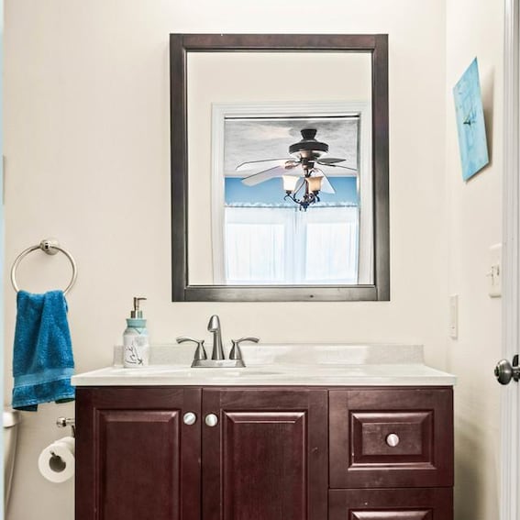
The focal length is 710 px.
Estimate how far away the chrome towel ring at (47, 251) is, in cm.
223.8
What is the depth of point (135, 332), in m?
2.143
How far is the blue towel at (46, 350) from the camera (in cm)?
208.8
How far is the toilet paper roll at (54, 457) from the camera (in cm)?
198.3
